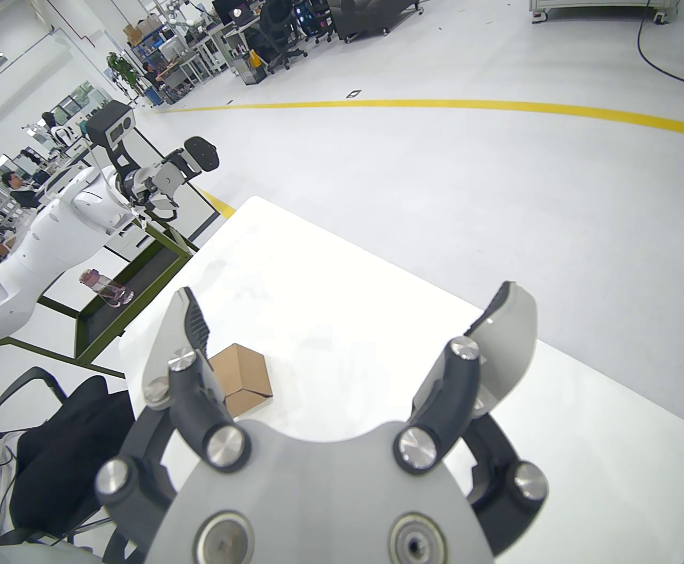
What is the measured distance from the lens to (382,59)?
2311mm

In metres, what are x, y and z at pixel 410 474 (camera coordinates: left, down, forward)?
(-0.016, 0.046, 0.054)

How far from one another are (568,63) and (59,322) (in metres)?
4.390

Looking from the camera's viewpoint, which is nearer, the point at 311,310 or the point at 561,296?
the point at 311,310

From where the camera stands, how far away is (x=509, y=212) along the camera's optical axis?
112.0 centimetres

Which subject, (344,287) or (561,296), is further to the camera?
(561,296)

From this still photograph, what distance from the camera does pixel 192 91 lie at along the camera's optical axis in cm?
400.3

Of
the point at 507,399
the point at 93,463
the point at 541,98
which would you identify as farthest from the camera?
the point at 541,98

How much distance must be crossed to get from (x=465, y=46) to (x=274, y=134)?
1746 millimetres

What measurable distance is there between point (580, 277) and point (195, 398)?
122.5 cm

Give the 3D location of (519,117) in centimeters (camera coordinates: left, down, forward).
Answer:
(-106.4, -86.8, 140.5)

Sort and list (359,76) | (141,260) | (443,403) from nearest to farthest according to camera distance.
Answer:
(443,403) → (141,260) → (359,76)

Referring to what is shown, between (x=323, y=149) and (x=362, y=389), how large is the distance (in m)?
1.846

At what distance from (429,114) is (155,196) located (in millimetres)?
1868

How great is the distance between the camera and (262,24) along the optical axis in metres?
2.608

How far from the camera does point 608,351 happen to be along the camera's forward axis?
722 mm

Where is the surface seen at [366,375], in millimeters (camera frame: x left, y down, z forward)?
(-46, 168, 389)

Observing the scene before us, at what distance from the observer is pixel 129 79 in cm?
365.7

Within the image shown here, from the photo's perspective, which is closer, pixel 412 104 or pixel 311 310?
pixel 311 310

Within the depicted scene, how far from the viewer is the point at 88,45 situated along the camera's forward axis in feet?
11.960

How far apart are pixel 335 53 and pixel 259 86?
98.4cm

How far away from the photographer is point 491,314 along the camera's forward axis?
84 millimetres

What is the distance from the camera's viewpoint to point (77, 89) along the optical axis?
3.573m
